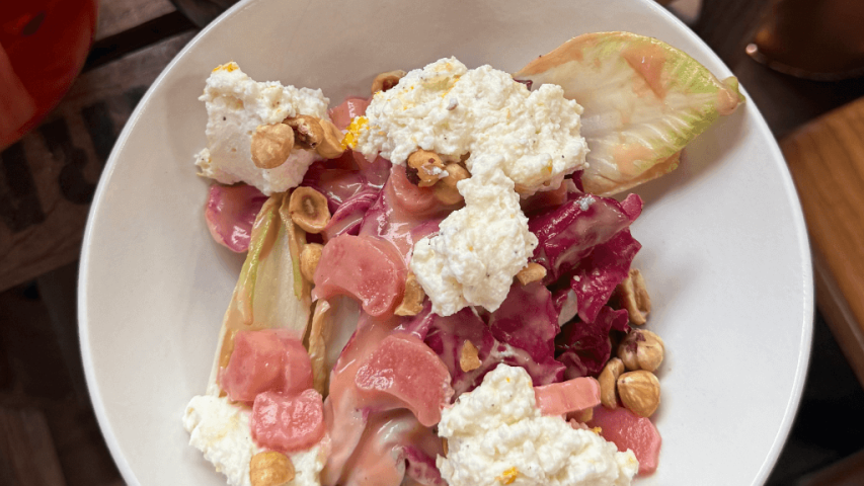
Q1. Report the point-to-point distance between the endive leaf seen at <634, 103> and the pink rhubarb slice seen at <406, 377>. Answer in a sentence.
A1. The endive leaf seen at <634, 103> and the pink rhubarb slice seen at <406, 377> are 111 mm apart.

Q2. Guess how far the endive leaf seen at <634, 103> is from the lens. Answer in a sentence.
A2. The estimated depth of the endive leaf seen at <634, 103> from the camera is 263 mm.

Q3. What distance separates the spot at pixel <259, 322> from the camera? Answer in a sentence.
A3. Measured from the camera, the spot at pixel <259, 322> is 263 mm away.

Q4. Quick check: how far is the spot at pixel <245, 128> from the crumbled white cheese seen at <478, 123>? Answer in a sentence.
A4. Taking depth into account, the spot at pixel <245, 128> and the crumbled white cheese seen at <478, 123> are 70 mm apart.

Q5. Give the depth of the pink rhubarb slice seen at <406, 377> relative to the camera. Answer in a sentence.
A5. The camera depth at the pink rhubarb slice seen at <406, 377> is 239 mm.

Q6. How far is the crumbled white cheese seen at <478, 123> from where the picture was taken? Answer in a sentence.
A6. The distance from the camera to the crumbled white cheese seen at <478, 123> is 244 mm.

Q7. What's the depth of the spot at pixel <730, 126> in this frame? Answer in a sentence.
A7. Relative to the camera, the spot at pixel <730, 126> sits at a depth of 255 mm.

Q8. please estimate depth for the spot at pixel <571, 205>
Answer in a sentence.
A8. The spot at pixel <571, 205> lies at roughly 250 mm from the camera.

